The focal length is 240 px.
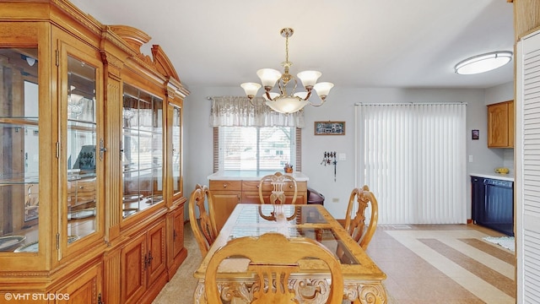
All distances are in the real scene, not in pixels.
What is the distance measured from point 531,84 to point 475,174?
347cm

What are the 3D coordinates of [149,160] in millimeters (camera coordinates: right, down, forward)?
(-1111, 74, 2238)

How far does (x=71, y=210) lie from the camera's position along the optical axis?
1.34 m

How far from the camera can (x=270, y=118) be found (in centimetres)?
428

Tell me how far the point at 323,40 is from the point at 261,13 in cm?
81

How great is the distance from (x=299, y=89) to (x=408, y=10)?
2.46 meters

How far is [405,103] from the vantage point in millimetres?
4375

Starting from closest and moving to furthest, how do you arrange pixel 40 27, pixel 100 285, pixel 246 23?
pixel 40 27 → pixel 100 285 → pixel 246 23

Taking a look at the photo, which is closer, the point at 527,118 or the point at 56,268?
the point at 56,268

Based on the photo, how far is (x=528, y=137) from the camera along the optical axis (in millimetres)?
1567

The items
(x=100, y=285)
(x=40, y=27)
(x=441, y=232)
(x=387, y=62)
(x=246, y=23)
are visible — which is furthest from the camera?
(x=441, y=232)

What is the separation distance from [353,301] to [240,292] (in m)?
0.55

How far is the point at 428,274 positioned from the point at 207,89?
416 centimetres

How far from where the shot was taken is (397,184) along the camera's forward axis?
14.3 ft

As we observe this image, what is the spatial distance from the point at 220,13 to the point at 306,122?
2690 mm

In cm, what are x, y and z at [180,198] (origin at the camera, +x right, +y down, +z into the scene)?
(-104, 54, 280)

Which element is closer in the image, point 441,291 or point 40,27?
point 40,27

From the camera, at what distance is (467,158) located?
4449 mm

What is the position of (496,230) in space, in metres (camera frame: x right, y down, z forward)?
(3.69, 1.27, 3.94)

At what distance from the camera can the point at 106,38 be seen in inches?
57.2

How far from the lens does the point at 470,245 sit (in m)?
3.38

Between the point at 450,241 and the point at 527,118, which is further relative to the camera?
the point at 450,241

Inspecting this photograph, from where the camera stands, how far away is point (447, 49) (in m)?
2.78
